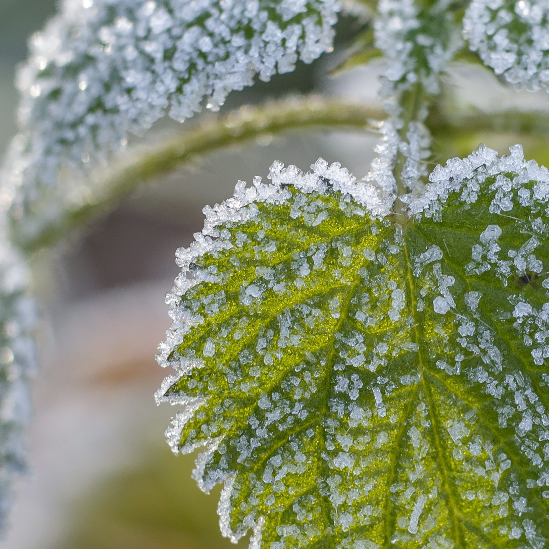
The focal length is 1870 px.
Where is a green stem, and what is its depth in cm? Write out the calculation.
Location: (187, 152)
Endpoints: (13, 229), (374, 105)
Span in pixels = sqrt((374 - 13)^2 + (229 - 105)^2) = 382 px
Real span: about 2.8 cm
Depth = focal length * real span / span in pixels = 1870 * 2.8 / 382 = 13.7 cm
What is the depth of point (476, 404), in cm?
11.9
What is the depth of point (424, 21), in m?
0.129
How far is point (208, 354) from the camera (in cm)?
11.9
